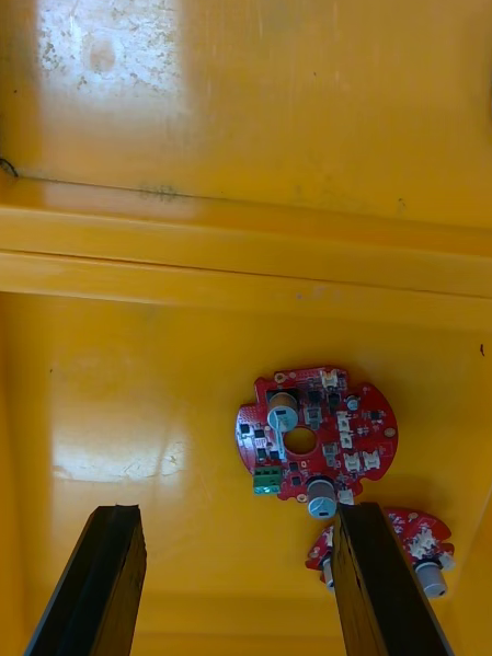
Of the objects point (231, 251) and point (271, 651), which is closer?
point (231, 251)

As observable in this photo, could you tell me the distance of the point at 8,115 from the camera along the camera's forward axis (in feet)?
0.624

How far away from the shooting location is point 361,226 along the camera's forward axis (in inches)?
7.91

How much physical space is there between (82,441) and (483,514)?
0.263 meters

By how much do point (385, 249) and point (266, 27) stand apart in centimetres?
11.4

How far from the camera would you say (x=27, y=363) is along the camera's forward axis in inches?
9.20

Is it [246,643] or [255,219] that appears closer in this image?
[255,219]

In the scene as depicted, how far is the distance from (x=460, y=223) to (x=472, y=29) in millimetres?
87

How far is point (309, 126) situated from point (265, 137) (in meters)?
0.021

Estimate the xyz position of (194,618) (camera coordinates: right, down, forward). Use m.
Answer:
(-0.037, 0.209, 0.313)

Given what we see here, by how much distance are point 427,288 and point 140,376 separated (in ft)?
0.507

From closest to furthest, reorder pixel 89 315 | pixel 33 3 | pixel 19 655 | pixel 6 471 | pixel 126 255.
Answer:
pixel 126 255
pixel 33 3
pixel 89 315
pixel 6 471
pixel 19 655

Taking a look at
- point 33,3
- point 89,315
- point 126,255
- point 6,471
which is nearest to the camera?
point 126,255

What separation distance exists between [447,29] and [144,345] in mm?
209

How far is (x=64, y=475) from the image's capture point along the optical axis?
26.2 cm

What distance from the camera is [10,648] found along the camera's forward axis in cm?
28.5

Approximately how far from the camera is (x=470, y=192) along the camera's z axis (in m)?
0.213

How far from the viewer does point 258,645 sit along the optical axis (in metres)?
0.319

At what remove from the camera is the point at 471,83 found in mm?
195

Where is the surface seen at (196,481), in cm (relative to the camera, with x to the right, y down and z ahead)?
(-3.1, 9.5, 26.8)

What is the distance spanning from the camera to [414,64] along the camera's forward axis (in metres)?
0.191

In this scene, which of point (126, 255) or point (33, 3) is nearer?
point (126, 255)

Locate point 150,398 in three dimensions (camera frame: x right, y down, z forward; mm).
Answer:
(-54, 40, 245)
